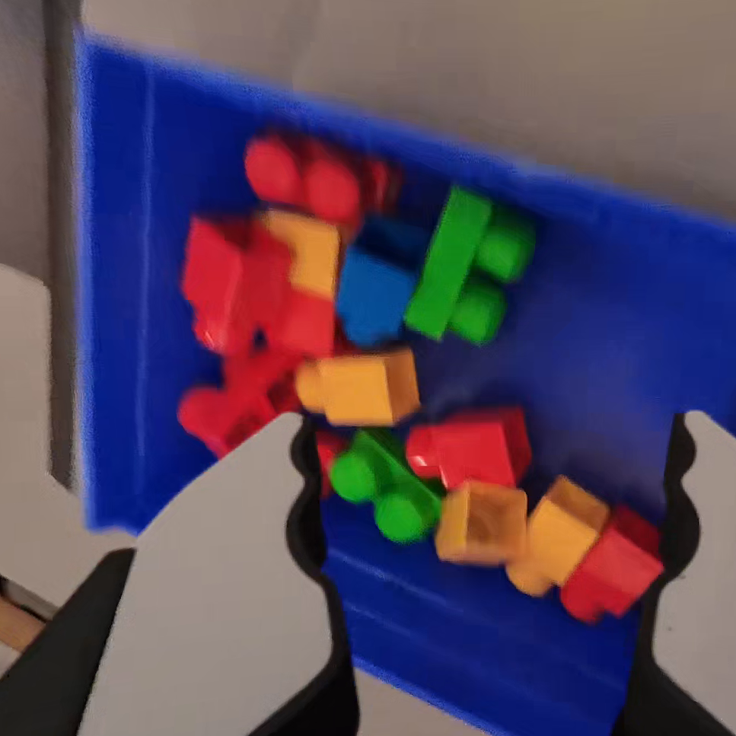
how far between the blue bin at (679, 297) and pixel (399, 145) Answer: About 136 millimeters.
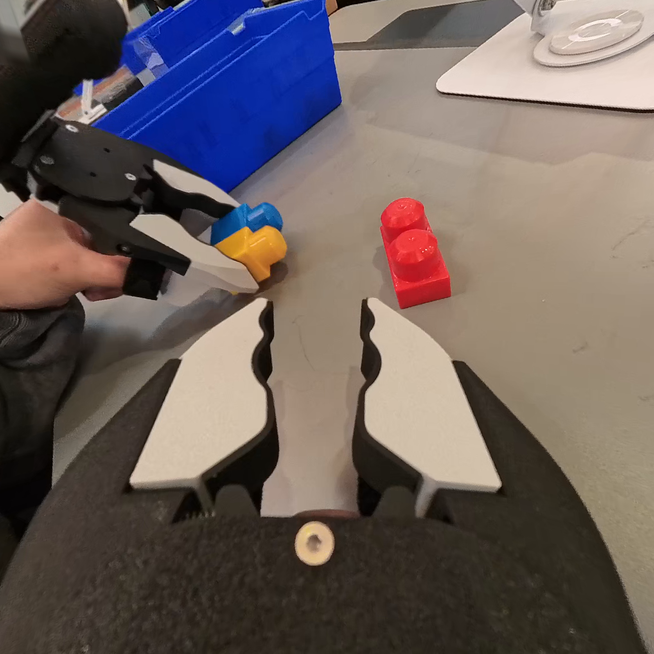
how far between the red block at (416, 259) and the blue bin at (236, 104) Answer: About 298 millimeters.
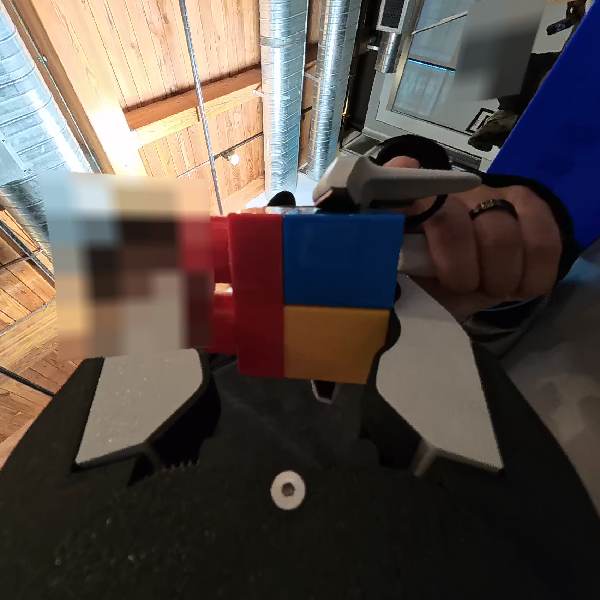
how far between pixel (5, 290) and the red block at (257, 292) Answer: About 3309 millimeters.
